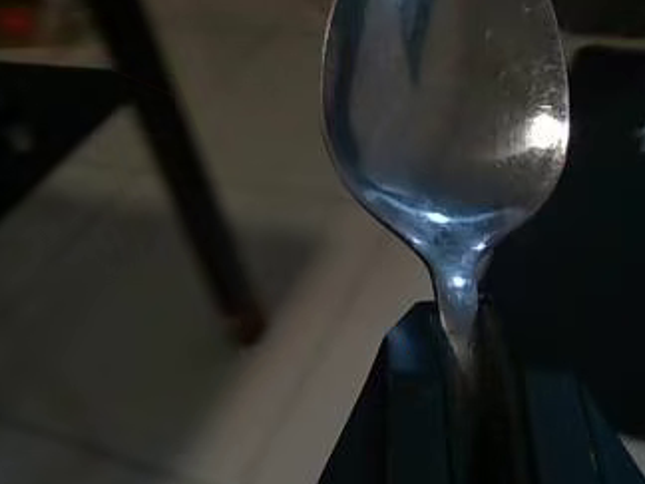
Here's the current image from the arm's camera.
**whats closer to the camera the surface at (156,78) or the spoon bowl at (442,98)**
Looks like the spoon bowl at (442,98).

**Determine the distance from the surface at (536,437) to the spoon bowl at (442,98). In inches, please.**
Roughly 2.4 in.

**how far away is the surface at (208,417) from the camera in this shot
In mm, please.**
Depth: 1034 mm.

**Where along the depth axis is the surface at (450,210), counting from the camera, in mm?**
118 mm, roughly.

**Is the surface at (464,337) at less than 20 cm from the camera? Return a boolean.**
true

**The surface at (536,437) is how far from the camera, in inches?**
About 3.0 in.

